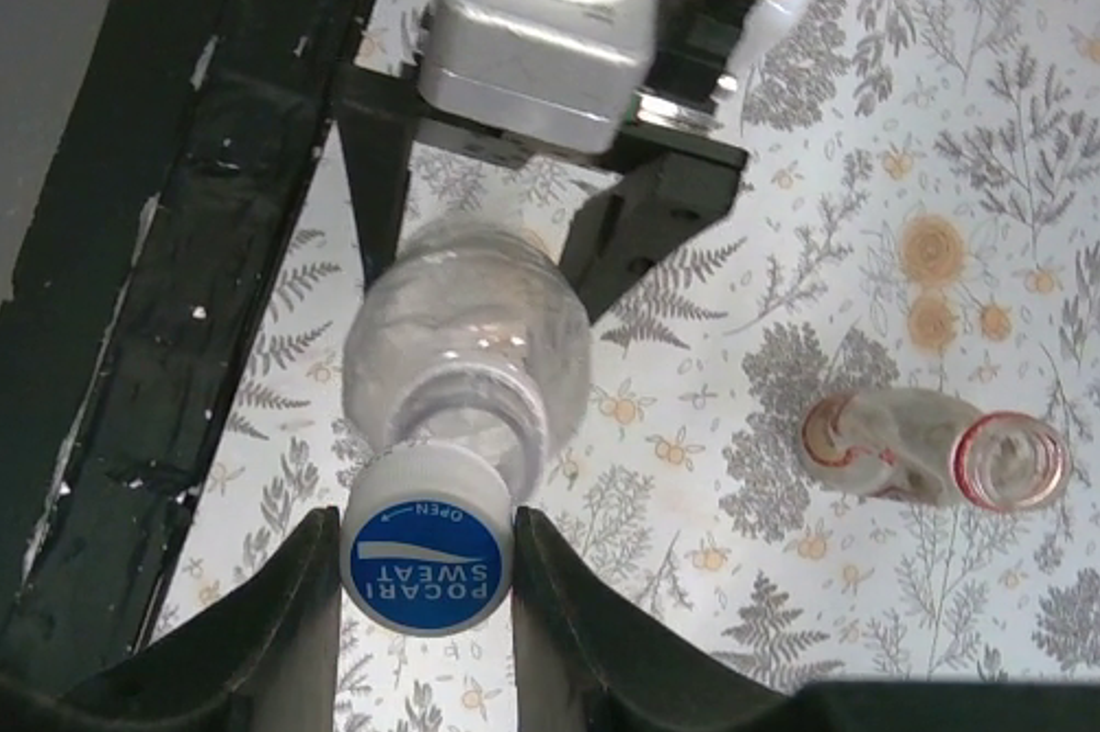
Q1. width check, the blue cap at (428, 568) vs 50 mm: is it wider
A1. nope

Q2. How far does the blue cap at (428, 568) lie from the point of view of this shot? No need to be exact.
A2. 13 cm or so.

